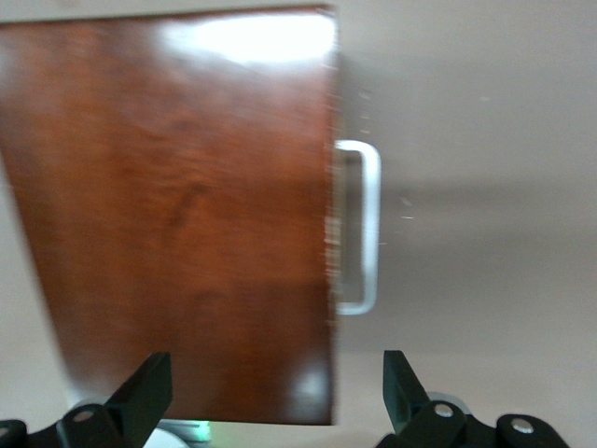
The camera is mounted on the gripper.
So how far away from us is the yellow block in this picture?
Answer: The camera can't see the yellow block from here.
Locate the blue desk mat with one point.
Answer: I don't see the blue desk mat anywhere in the frame.
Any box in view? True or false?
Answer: true
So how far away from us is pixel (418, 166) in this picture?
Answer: approximately 0.452m
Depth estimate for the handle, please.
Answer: approximately 0.485m
